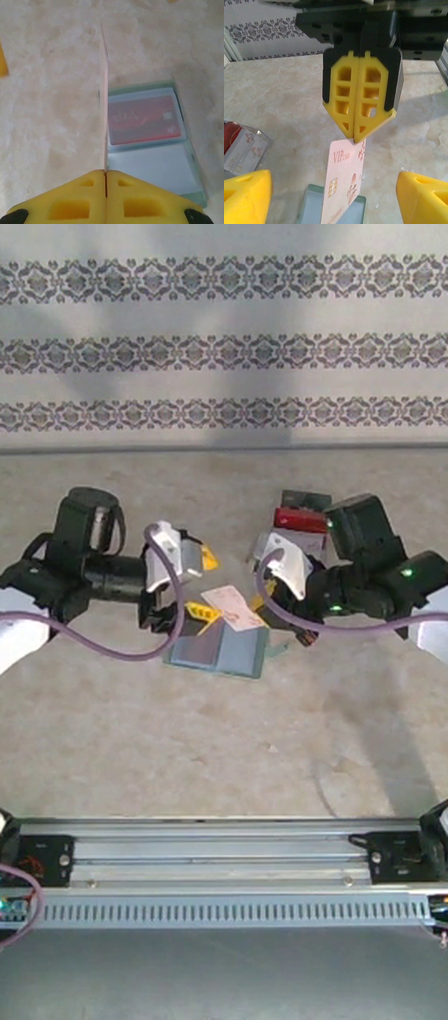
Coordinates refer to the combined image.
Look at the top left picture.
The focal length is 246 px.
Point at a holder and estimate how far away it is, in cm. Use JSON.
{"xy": [153, 167], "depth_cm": 27.9}
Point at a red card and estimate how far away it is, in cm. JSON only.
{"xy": [144, 120], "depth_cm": 30.2}
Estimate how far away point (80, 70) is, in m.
0.354
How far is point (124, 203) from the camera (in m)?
0.069
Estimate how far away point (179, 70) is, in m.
0.344
